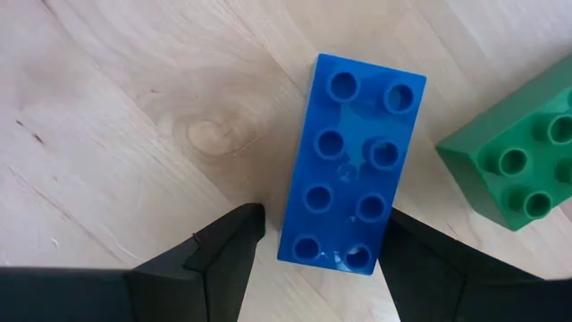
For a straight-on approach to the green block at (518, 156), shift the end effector six centimetres to the right and three centimetres up.
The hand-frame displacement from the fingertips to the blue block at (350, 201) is one centimetre to the right, two centimetres up and two centimetres back.
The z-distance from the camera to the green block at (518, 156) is nine centimetres.
